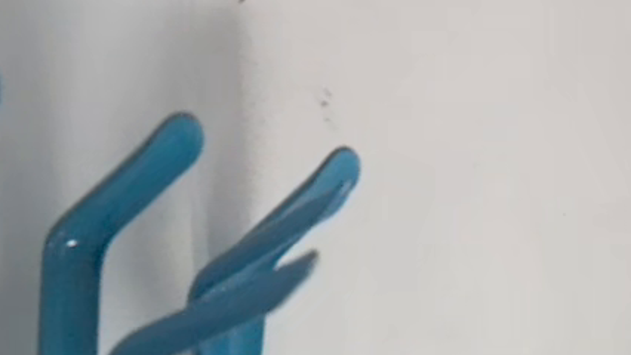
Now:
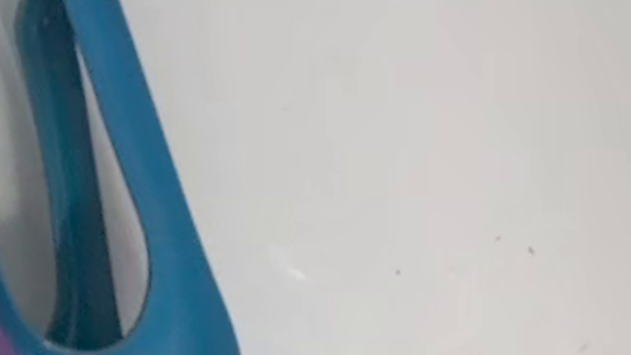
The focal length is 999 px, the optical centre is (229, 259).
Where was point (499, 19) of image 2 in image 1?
[569, 322]
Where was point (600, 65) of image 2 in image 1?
out of view
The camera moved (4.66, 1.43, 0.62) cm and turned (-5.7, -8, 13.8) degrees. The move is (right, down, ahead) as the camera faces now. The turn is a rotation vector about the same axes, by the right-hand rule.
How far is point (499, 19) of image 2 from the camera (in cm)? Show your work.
Match in image 1: (569, 322)
Lens distortion: small, but non-square pixels can throw off triangulation
Depth by eye ≈ 19.2 cm
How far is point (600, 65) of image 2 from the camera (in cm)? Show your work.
Match in image 1: out of view, so can't triangulate
Depth by eye ≈ 20.8 cm
